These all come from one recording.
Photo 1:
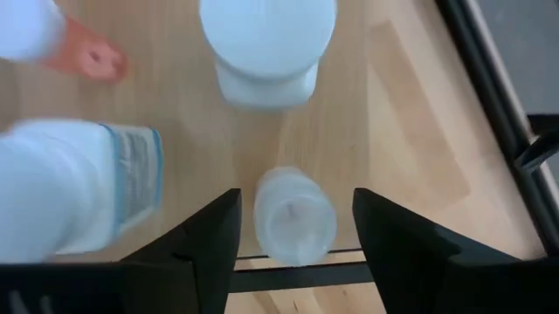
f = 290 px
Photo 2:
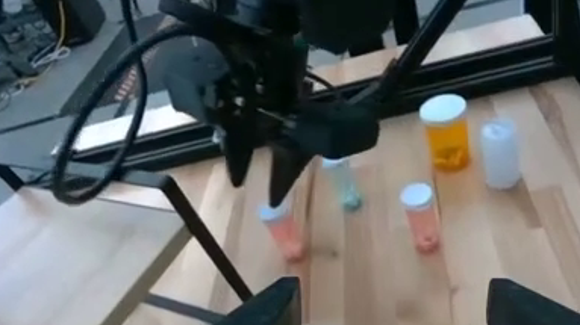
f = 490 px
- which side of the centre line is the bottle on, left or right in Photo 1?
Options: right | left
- left
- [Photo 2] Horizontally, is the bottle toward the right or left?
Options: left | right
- right
